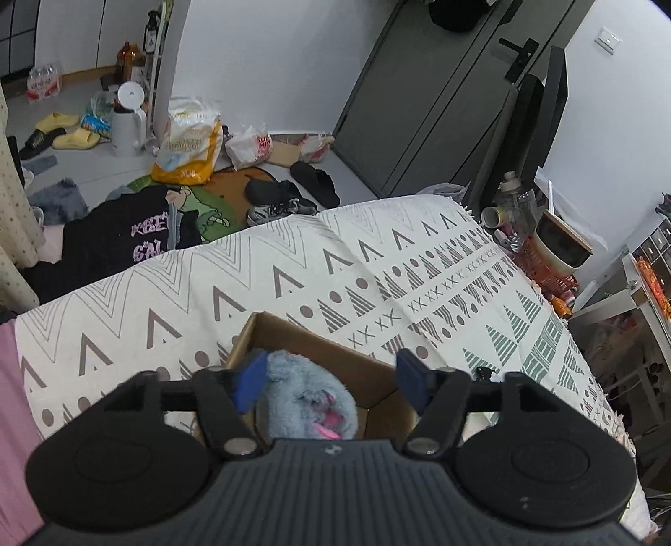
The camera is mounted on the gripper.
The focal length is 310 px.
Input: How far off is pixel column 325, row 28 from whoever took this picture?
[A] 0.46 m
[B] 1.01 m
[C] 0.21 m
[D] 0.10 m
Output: B
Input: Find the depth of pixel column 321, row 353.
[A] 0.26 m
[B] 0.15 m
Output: A
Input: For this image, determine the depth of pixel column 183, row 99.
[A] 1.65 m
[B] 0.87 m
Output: B
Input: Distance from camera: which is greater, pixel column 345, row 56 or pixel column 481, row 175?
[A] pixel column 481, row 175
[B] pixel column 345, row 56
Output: B
